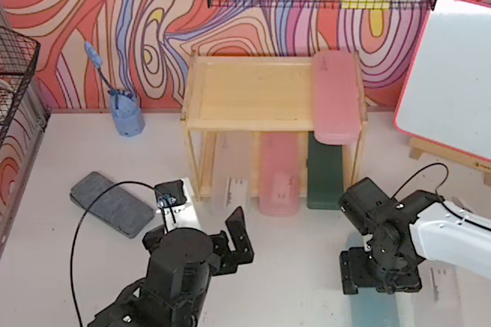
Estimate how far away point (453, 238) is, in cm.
61.6
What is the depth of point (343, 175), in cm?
107.7
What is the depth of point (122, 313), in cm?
60.0
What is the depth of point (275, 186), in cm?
106.3
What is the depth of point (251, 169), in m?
1.082
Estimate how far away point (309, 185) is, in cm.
105.2
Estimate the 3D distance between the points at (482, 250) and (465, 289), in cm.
40.2
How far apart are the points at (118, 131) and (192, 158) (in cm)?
29.2
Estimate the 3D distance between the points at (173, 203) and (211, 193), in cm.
37.5
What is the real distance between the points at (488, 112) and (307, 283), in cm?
47.2
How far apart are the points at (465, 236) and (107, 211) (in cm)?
66.9
